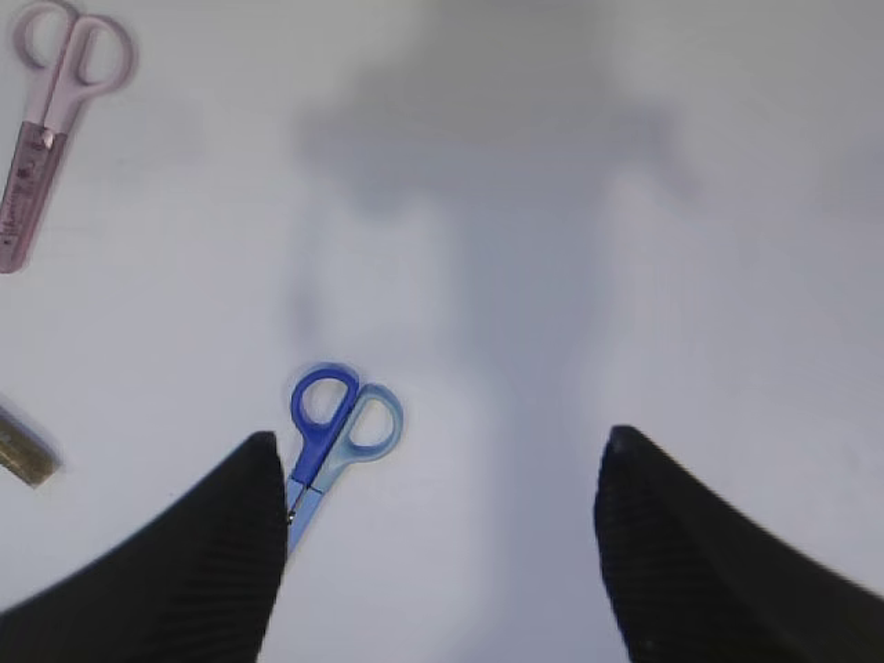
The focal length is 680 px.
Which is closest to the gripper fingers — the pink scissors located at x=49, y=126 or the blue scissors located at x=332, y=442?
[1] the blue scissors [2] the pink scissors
[1] the blue scissors
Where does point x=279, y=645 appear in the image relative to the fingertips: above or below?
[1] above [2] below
[2] below
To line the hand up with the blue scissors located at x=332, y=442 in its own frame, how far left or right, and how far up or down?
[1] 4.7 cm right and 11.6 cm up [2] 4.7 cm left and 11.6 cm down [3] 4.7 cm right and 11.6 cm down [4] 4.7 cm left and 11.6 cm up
[2] 4.7 cm left and 11.6 cm down
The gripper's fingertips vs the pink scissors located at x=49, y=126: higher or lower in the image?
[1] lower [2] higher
[1] lower
